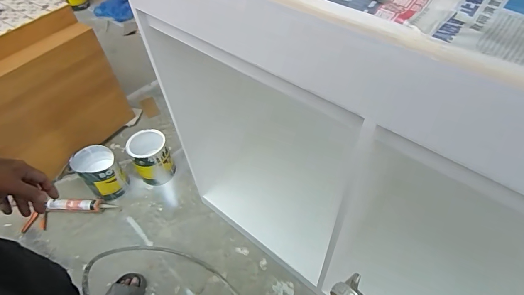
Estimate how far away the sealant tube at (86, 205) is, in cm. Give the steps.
Endpoints: (46, 205), (117, 205)
Physical size ≈ 31.0 cm
Size in the image = 117 - 46 = 71 px
Focal length ≈ 320 px
Depth = focal length · physical size / size in the image = 320 · 31.0 / 71 = 139.7 cm
